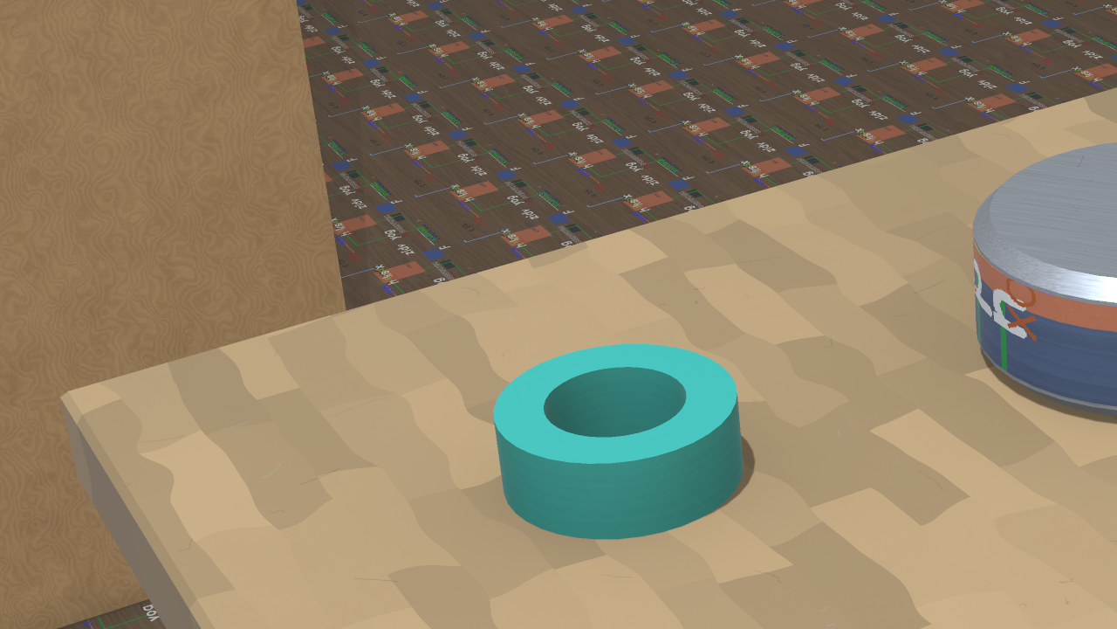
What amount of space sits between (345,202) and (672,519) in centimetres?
253.7

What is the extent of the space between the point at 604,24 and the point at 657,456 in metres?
3.011

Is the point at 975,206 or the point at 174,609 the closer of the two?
the point at 174,609

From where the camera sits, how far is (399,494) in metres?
0.574

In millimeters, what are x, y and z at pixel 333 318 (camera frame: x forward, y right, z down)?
(658, -59, 1)

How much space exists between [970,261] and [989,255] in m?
0.069

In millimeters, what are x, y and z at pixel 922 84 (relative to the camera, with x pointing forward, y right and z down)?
(3199, 462, -291)

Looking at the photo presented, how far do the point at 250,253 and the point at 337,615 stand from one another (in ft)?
5.559

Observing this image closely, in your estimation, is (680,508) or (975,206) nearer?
(680,508)

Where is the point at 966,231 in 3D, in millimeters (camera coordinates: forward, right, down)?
(664, 107, -22)

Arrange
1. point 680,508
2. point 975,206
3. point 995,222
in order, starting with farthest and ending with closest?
point 975,206
point 995,222
point 680,508

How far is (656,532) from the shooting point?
1.794ft

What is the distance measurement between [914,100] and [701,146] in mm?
283

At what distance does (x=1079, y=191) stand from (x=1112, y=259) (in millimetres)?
37

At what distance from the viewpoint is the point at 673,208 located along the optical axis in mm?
2943

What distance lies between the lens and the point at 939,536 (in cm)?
53.4

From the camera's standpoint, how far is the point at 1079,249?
0.569 meters

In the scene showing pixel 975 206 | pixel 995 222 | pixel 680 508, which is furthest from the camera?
pixel 975 206

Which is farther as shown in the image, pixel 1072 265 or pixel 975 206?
pixel 975 206

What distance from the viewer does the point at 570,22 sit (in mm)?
3539

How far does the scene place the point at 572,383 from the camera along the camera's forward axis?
57.5cm

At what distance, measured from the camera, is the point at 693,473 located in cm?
54.5

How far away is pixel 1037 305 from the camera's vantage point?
0.566 m
